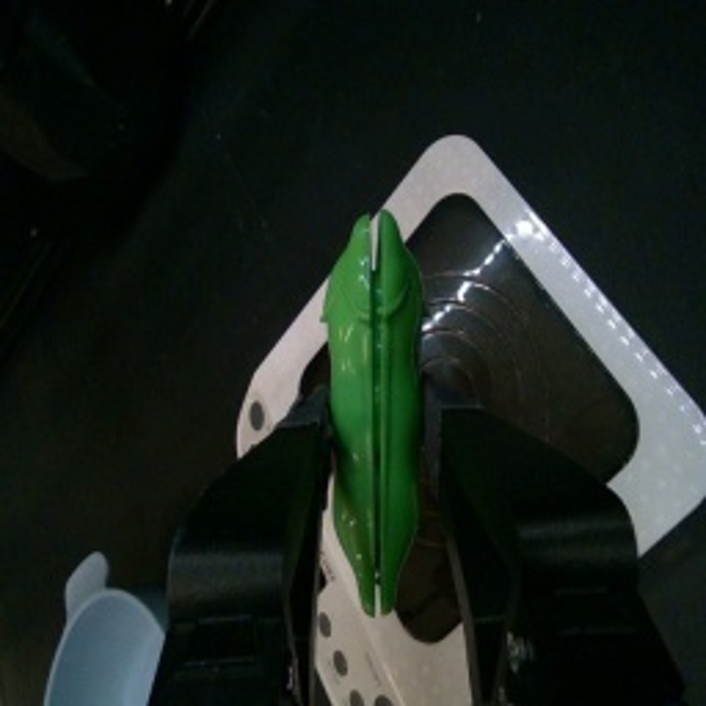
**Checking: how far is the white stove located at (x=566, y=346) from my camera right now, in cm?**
Roughly 17.5 cm.

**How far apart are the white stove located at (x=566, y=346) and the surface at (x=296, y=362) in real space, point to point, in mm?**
Roughly 128 mm.

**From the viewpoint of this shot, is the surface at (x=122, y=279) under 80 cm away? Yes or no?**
Yes.

